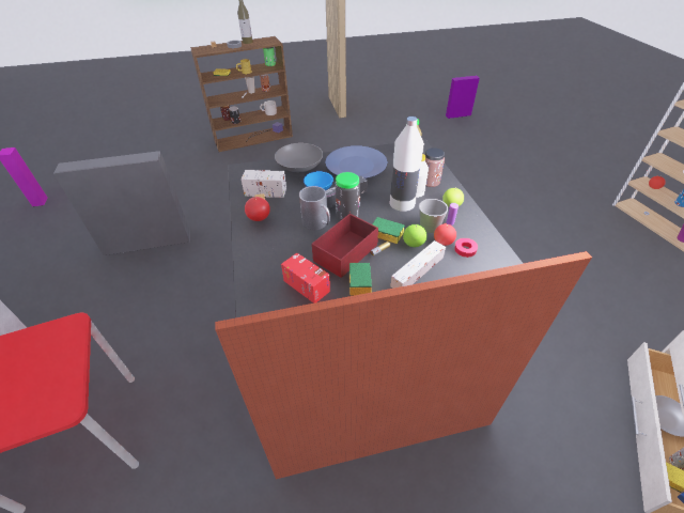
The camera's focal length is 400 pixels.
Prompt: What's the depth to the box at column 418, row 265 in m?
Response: around 1.12 meters

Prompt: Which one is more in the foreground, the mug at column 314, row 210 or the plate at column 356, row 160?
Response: the mug

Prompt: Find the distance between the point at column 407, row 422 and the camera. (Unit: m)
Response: around 1.38 meters

